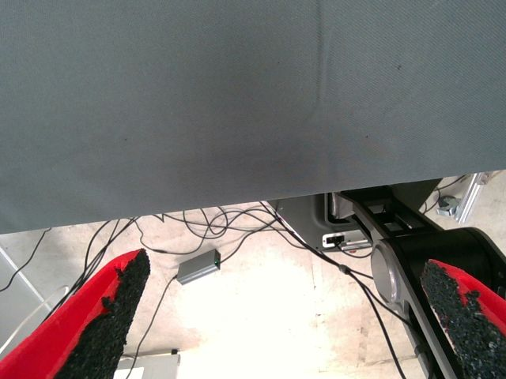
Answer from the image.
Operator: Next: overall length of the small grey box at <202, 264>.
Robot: 0.22 m
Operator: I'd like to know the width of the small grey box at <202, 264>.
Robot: 0.09 m
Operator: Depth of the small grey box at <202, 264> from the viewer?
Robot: 1.39 m
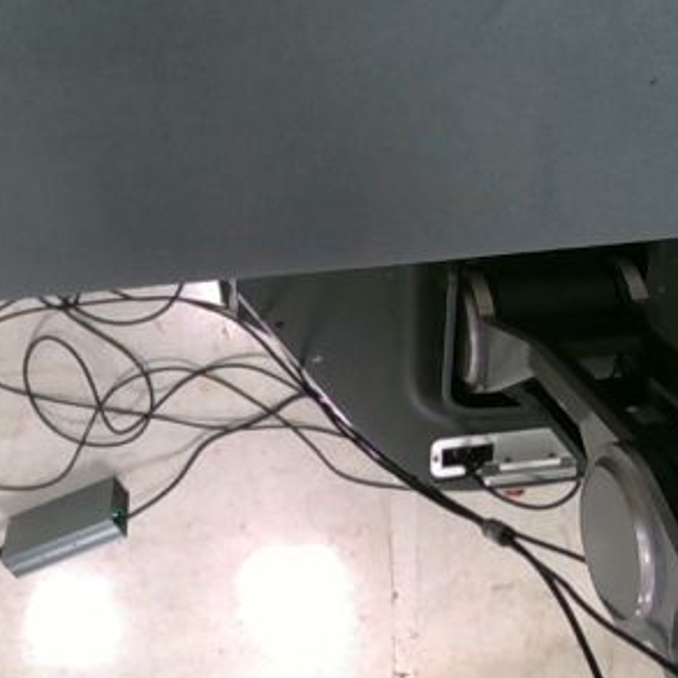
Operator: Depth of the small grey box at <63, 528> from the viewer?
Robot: 1.41 m
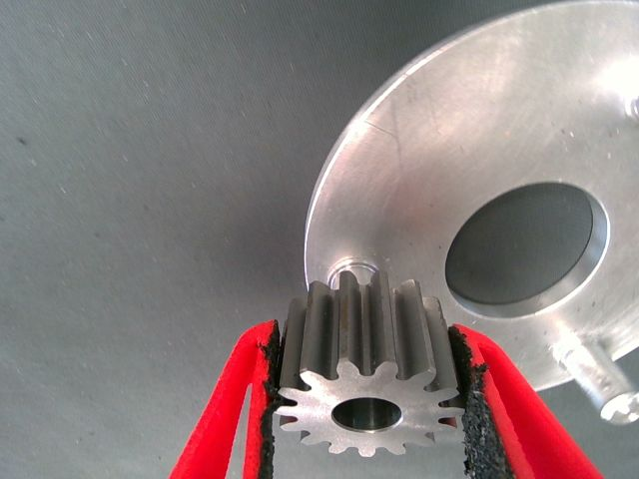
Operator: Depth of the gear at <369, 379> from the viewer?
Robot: 0.08 m
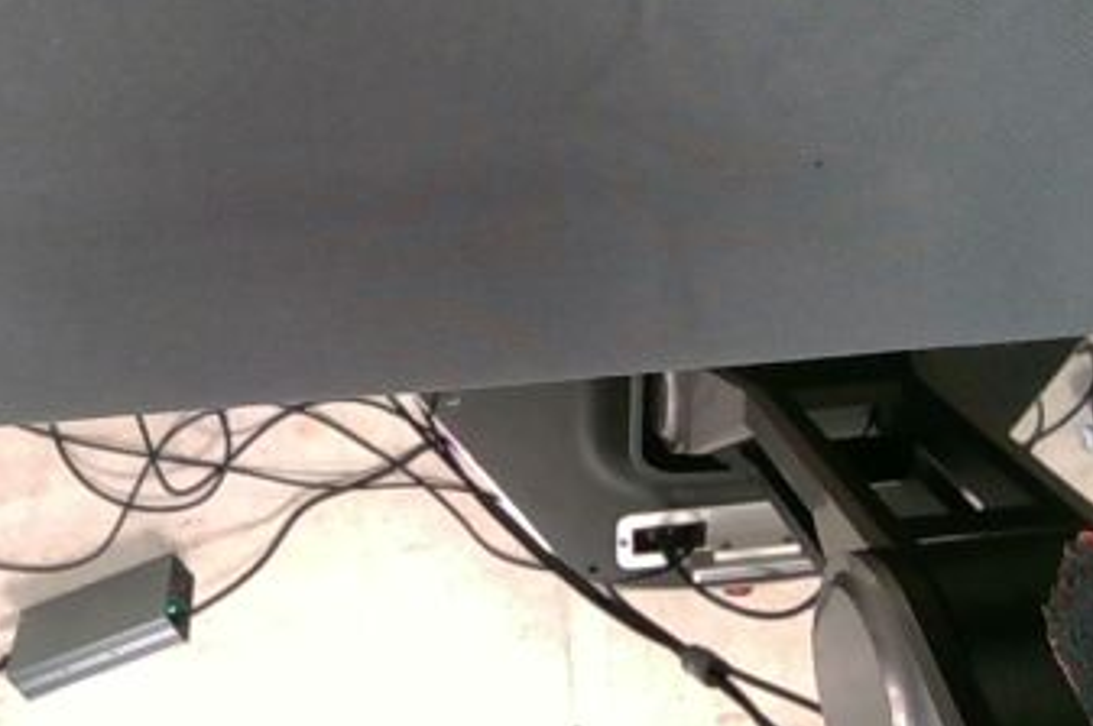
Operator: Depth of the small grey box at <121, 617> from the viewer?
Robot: 1.37 m
